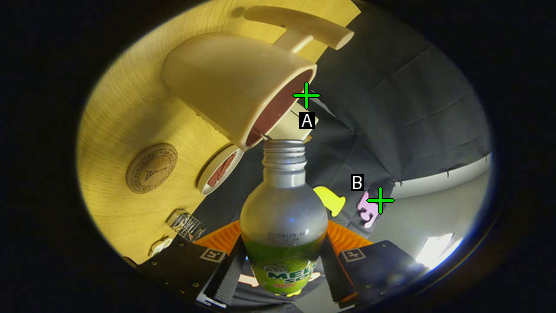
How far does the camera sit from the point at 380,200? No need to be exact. 1006 millimetres
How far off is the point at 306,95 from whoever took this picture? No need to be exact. 927 millimetres
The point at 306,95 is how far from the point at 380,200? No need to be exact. 1179 millimetres
